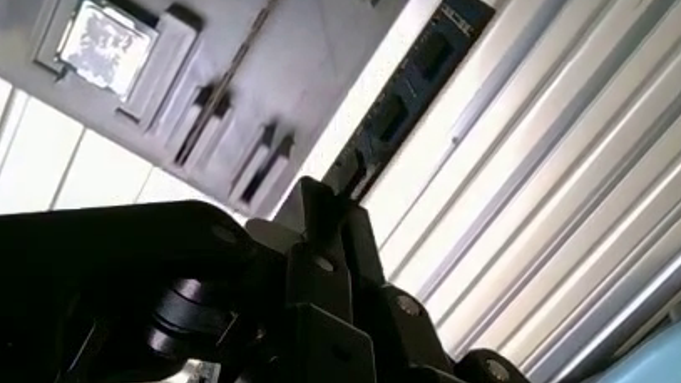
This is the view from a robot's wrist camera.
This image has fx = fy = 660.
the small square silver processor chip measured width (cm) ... 3.6
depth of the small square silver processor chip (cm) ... 29.6
